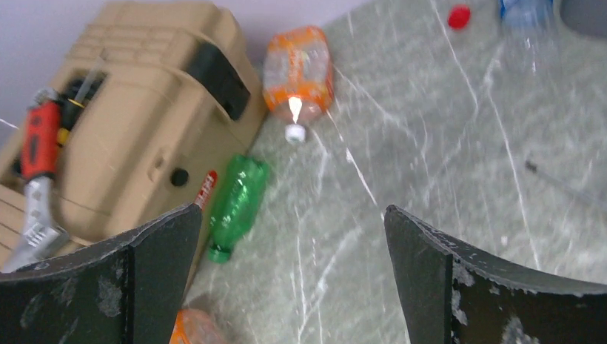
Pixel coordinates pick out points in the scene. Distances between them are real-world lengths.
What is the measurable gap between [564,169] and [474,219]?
0.125 meters

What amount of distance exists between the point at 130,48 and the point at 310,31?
0.270m

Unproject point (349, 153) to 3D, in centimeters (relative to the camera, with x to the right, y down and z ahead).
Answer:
(7.1, -2.9, 49.0)

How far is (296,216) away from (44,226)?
0.961ft

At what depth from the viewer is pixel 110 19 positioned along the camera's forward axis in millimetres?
442

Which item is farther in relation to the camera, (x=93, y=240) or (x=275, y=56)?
(x=275, y=56)

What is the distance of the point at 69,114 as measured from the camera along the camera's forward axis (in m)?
0.375

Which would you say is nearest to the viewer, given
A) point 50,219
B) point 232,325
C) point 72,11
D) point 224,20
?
point 50,219

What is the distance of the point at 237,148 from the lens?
50.8 cm

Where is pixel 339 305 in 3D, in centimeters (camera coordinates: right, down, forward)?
(4.6, 17.1, 40.7)

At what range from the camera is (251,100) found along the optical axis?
0.500 metres

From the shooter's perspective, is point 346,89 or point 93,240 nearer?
point 93,240

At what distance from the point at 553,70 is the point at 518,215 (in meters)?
0.223

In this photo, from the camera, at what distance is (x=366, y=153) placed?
1.577 feet

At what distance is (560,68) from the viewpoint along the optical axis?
440 millimetres

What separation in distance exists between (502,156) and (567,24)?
0.234m

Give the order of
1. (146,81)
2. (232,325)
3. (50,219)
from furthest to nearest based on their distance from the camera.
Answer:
(232,325) > (146,81) > (50,219)

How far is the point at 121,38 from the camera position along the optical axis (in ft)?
1.351

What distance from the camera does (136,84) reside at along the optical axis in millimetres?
365

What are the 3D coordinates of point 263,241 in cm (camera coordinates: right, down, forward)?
(-6.0, 10.3, 47.6)

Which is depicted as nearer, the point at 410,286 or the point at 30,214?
the point at 410,286

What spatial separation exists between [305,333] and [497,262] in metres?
0.375

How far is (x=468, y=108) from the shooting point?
459mm
